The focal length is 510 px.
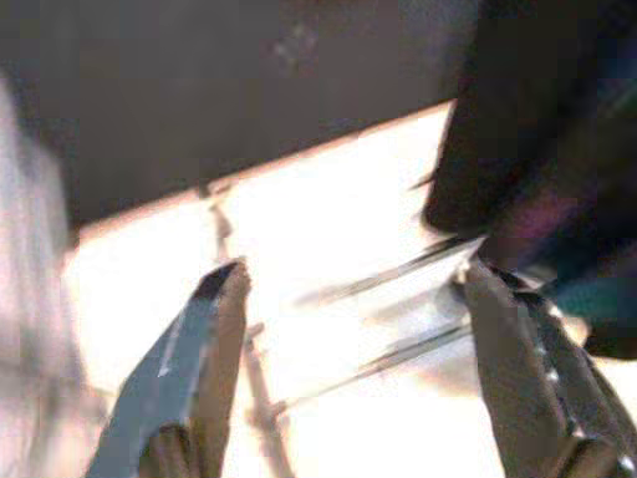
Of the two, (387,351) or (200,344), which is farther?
(387,351)

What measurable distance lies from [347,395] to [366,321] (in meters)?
0.121

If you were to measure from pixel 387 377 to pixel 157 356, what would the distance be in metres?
0.778

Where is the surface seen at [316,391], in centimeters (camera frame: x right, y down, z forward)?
(-0.3, 24.4, 82.0)

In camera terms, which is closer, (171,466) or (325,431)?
(171,466)

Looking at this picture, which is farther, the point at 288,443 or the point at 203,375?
the point at 288,443

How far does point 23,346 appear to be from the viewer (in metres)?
0.536

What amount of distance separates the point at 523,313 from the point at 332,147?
909 mm

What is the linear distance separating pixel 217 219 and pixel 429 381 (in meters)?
0.468

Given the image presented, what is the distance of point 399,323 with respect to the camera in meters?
0.840

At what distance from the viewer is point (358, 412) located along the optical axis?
31.67 inches

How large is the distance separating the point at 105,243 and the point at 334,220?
1.420 ft

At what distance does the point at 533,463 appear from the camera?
0.255 ft

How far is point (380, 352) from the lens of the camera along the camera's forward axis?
829 millimetres

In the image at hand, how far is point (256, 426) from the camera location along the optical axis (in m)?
0.810

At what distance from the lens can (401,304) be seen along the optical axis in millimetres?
851

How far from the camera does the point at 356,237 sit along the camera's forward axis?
0.896 meters

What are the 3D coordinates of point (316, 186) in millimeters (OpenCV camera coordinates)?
(-4, -100, 945)

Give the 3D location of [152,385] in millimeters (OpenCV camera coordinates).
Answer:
(-24, 21, 74)

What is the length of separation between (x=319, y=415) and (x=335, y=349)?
0.105 metres

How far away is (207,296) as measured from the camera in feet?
0.297
